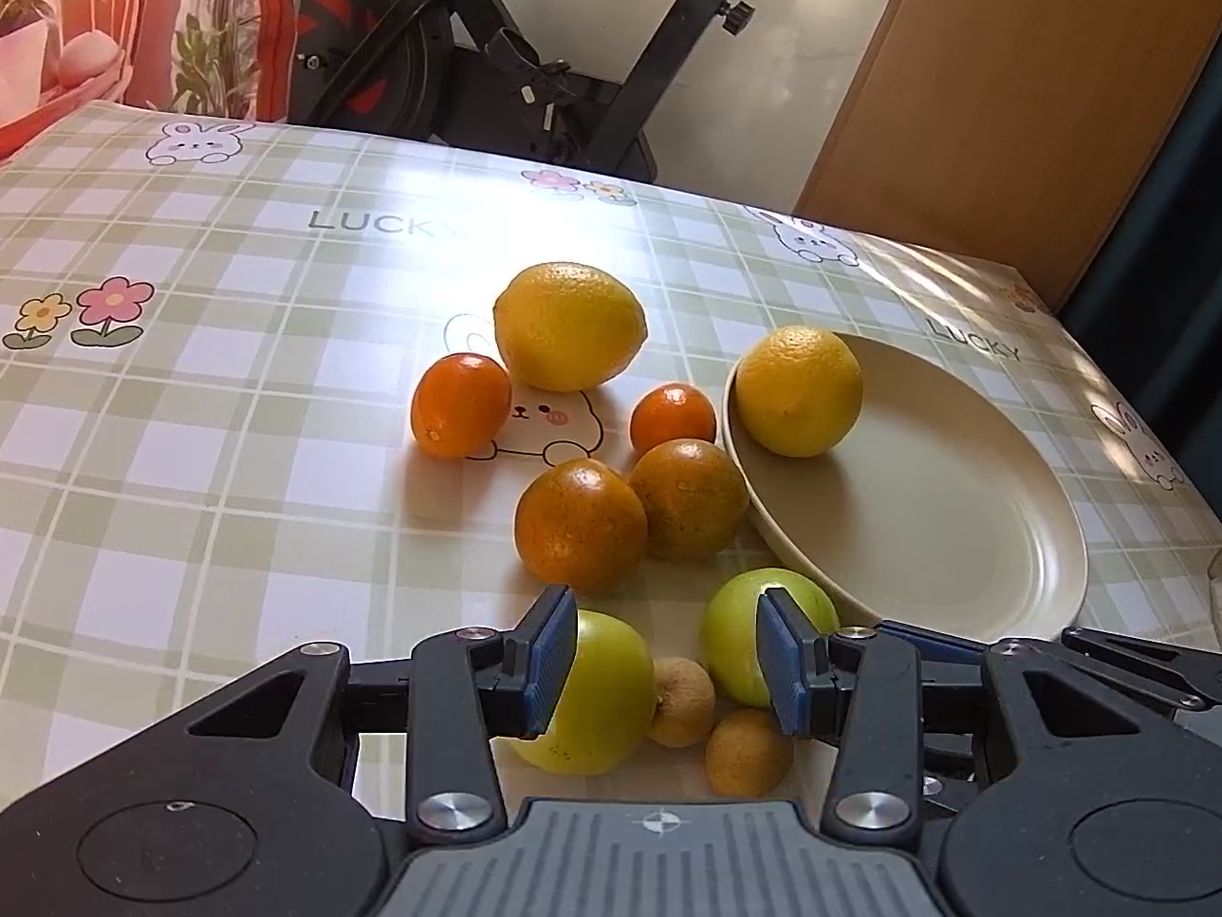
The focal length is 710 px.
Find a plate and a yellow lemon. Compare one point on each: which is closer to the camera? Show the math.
Plate: pixel (933, 519), depth ≈ 31.3 cm
Yellow lemon: pixel (569, 326), depth ≈ 27.1 cm
Comparison: 27.1 < 31.3
Answer: yellow lemon
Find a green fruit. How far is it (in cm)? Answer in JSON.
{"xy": [606, 703], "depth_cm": 17.1}
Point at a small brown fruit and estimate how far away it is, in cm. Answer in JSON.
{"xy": [685, 690], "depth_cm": 19.4}
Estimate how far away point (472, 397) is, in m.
0.244
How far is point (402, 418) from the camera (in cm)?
26.4
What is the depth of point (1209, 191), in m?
0.499
